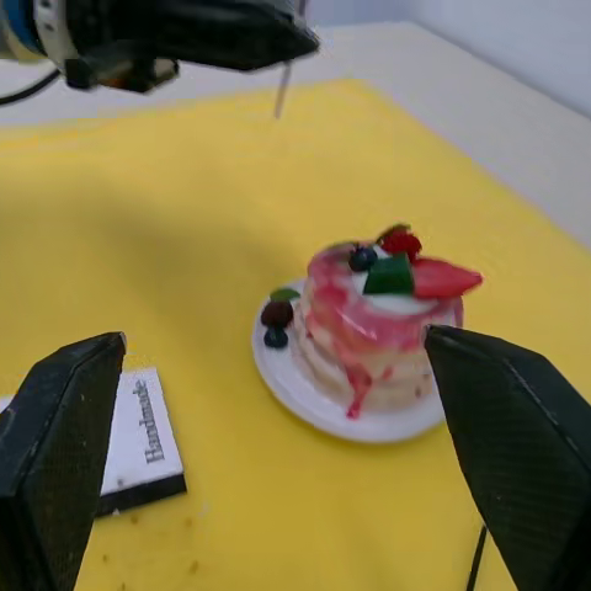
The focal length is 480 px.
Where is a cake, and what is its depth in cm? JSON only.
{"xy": [367, 301], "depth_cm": 23.8}
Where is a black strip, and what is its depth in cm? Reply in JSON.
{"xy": [154, 491], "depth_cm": 23.0}
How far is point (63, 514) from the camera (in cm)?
6.8
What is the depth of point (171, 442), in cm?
24.5
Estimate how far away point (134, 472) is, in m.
0.232
